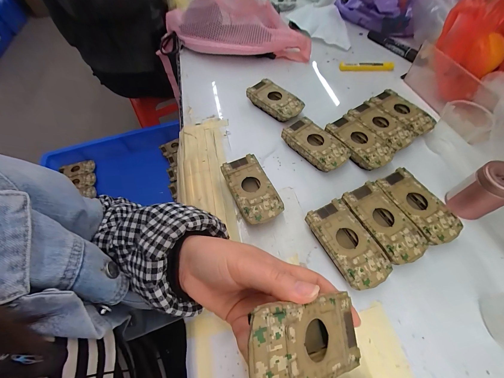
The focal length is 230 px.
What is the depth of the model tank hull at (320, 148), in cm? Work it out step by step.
Edges: (290, 125), (341, 165)
Real span across the view ≈ 9.5 cm
Span in the image = √((341 - 290)² + (165 - 125)²) = 65 px
Depth = focal length × real span / span in the image = 230 × 9.5 / 65 = 33.6 cm
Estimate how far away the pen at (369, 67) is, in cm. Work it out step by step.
Edges: (339, 66), (394, 66)
Real span across the view ≈ 10.9 cm
Span in the image = 394 - 339 = 55 px
Depth = focal length × real span / span in the image = 230 × 10.9 / 55 = 45.6 cm
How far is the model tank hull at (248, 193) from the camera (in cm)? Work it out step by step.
Edges: (237, 159), (268, 221)
Real span across the view ≈ 9.1 cm
Span in the image = √((268 - 237)² + (221 - 159)²) = 69 px
Depth = focal length × real span / span in the image = 230 × 9.1 / 69 = 30.3 cm
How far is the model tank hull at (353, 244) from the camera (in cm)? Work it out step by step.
Edges: (321, 206), (377, 286)
Real span across the view ≈ 11.1 cm
Span in the image = √((377 - 321)² + (286 - 206)²) = 98 px
Depth = focal length × real span / span in the image = 230 × 11.1 / 98 = 26.1 cm
